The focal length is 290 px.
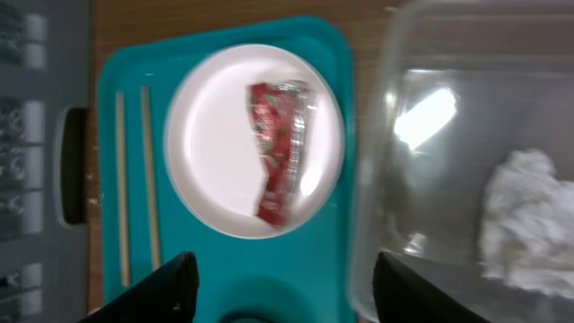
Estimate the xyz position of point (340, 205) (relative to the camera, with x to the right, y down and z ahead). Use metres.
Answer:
(0.051, 0.042, 0.266)

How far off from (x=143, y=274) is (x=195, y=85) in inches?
9.22

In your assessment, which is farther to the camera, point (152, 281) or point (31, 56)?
point (31, 56)

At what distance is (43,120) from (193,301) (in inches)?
14.09

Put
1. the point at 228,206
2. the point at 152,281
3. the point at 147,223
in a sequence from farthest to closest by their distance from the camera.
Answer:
the point at 147,223 > the point at 228,206 > the point at 152,281

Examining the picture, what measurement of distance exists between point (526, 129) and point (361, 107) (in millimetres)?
124

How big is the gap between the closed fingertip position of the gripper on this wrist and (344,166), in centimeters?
17.4

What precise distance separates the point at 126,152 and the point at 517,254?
39.7 cm

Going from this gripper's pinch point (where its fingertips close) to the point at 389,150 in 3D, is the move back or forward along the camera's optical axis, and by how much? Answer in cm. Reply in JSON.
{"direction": "forward", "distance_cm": 15.8}

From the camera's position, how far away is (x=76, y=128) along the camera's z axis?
37.0 cm

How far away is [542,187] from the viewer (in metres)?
0.20

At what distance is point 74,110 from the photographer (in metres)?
0.36

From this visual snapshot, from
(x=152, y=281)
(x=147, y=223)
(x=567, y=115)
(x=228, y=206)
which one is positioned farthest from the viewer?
(x=147, y=223)

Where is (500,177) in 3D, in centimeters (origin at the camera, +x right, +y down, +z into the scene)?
(16.6, 1.3, 22.0)

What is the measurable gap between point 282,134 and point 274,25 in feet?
0.34

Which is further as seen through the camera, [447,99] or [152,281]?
[447,99]

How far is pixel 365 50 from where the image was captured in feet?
0.85

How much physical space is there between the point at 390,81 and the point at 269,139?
12.0 centimetres

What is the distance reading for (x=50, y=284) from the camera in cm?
35.0

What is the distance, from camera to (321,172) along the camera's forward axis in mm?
260

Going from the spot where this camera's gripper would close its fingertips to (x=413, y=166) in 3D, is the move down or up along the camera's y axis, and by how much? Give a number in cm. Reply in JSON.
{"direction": "up", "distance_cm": 3.0}

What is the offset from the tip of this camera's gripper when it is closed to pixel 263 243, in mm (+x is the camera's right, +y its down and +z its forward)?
(-21, 50, 202)

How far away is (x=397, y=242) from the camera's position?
0.25 meters

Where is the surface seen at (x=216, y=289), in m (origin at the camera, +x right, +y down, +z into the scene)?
(-0.074, 0.141, 0.316)

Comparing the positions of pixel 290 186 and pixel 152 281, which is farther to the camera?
pixel 290 186

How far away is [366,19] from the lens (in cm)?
26.0

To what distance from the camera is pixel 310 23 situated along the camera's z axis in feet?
0.88
